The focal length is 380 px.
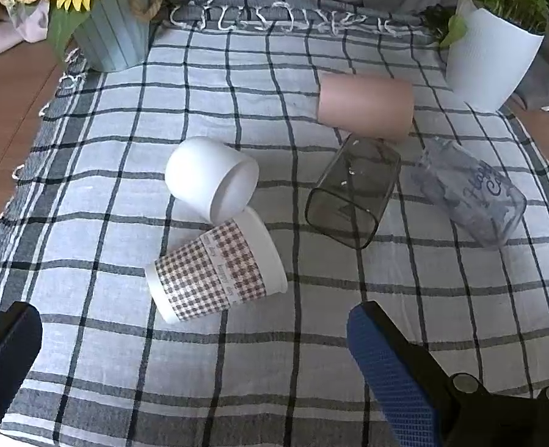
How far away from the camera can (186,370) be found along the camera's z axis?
27.1cm

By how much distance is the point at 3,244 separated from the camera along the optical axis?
0.304m

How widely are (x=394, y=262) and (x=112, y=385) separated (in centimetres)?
26.9

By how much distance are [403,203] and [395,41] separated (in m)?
0.345

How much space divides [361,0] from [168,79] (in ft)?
1.190

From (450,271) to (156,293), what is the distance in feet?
0.905

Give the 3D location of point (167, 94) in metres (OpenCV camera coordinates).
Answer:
(-0.134, -0.165, 0.445)

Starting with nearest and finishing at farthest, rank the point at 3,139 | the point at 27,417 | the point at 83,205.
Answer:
the point at 27,417 < the point at 83,205 < the point at 3,139

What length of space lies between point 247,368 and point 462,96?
0.491 meters

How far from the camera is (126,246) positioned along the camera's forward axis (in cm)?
32.4

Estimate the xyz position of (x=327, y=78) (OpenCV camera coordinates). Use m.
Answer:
(0.064, -0.159, 0.397)

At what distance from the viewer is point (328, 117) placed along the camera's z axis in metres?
0.411

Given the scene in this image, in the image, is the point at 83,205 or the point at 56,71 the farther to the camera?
the point at 56,71

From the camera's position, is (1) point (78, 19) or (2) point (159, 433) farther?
(1) point (78, 19)

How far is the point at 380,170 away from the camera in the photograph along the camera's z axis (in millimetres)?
405

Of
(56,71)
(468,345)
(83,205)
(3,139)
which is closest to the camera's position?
(468,345)

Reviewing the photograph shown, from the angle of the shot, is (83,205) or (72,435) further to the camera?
(83,205)

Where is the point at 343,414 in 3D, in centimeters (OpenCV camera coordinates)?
(6.0, 14.7, 26.4)

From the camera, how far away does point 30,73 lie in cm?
47.1

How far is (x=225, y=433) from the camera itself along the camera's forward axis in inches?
9.77

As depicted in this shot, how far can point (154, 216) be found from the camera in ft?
1.131

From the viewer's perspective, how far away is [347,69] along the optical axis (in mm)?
506

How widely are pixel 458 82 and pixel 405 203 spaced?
0.875ft
